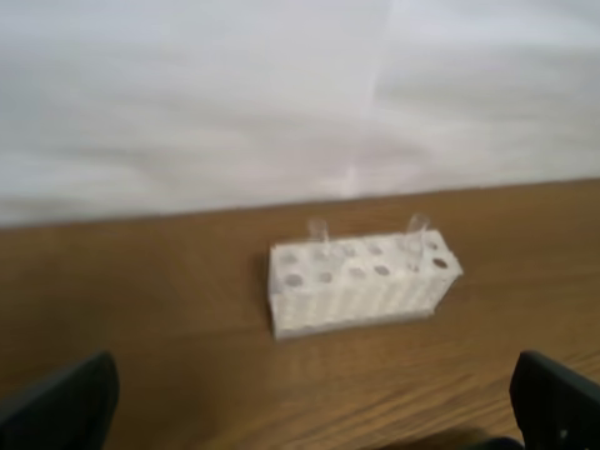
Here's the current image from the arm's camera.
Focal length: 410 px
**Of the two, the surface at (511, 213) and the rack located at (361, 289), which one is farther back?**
That's the surface at (511, 213).

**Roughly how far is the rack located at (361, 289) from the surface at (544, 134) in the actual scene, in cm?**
Best guess: 37.1 cm.

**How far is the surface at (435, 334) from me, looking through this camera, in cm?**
Approximately 44.0 cm.

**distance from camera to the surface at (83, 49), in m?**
Looks like 0.344 m.

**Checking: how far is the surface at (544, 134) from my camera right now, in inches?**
Roughly 21.2 in from the viewpoint.

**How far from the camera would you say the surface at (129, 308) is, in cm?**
42.7 cm from the camera.

